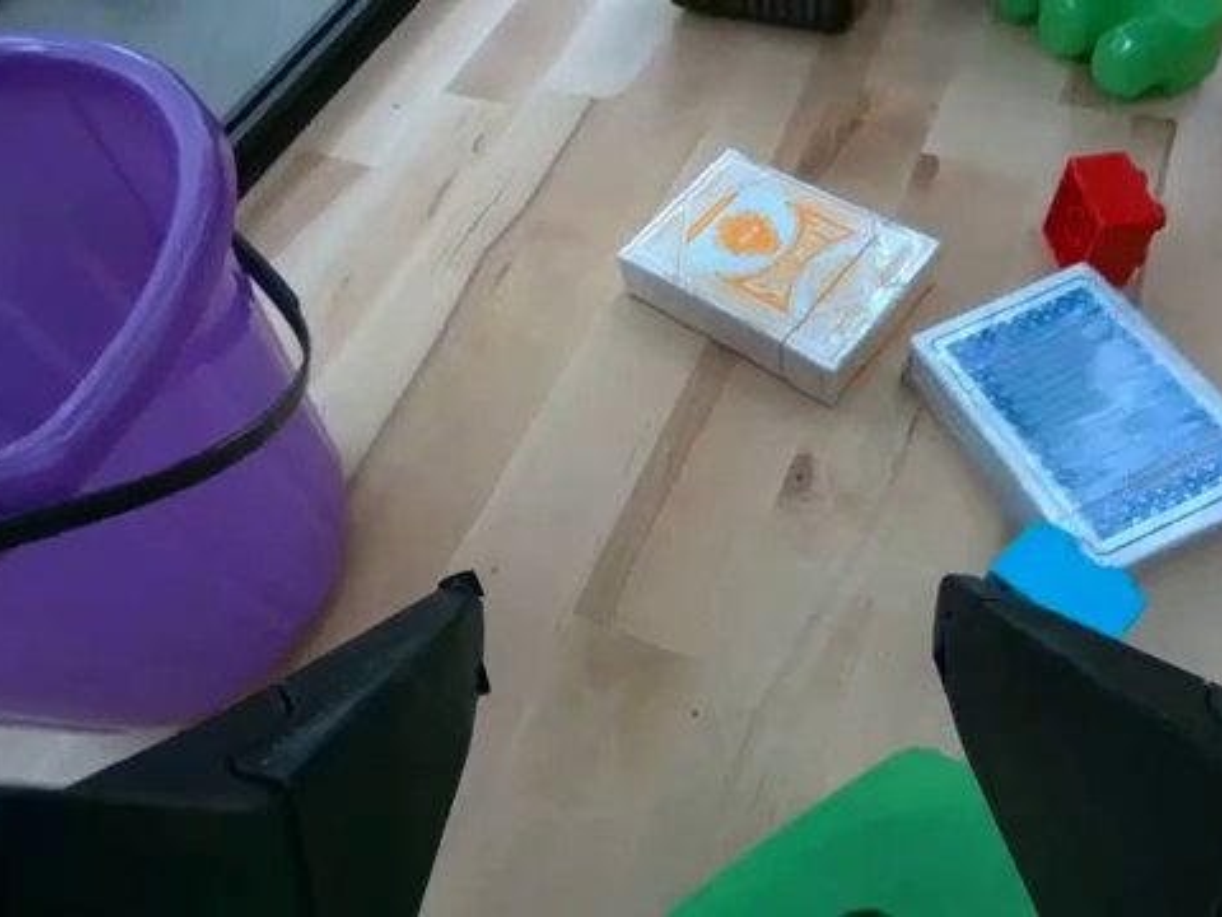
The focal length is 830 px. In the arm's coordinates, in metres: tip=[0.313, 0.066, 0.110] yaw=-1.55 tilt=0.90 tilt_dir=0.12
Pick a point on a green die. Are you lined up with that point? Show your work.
Green die: at (851, 836)
Spot straight below the gripper: (741, 783)
Offset right in the image ≈ 0.019 m
Offset up in the image ≈ -0.022 m
Image right, in the arm's axes = (cos(yaw), sin(yaw)) = (cos(-1.55), sin(-1.55)) = (0.021, -1.000)
Image up, in the arm's axes = (-sin(yaw), cos(yaw)) = (1.000, 0.021)
Move = offset right · image right + offset up · image up = 0.019 · (0.021, -1.000) + (-0.022) · (1.000, 0.021) = (-0.022, -0.019) m
New position = tip + move = (0.313, 0.066) + (-0.022, -0.019) = (0.291, 0.047) m
Distance to move = √((-0.022)² + (-0.019)²) = 0.029 m
Lined up (within 0.02 m)? 0.029 ≥ 0.02, so no
